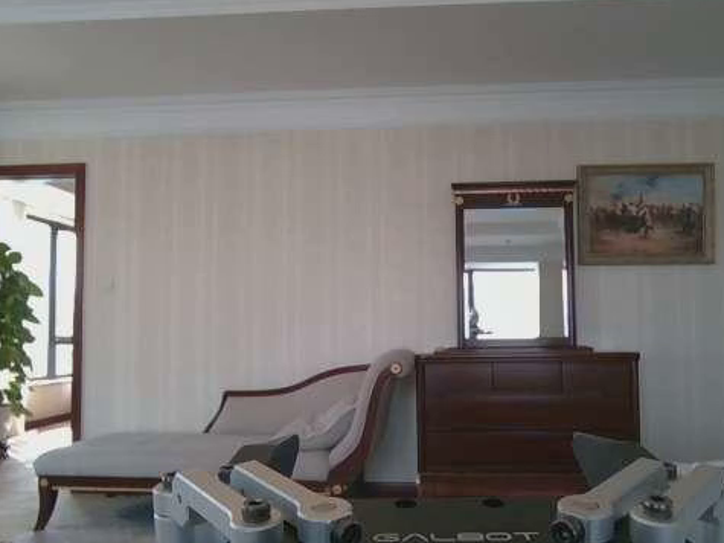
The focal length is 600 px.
The camera is separated from point (x=714, y=285) by 3.40 m.
From where the picture was taken, point (x=462, y=311) is about 3.52 m away.
Relative to the camera, point (x=188, y=51) sits at a depth of 3.23 m.
The camera sees point (x=316, y=337) at a depth of 3.66 m.
In this image, the depth of point (x=278, y=368) is roughly 3.67 m.
Along the camera's viewing axis, point (x=26, y=487) is 3.86 m out.
In this image, the depth of point (x=217, y=67) is roughly 3.40 m.
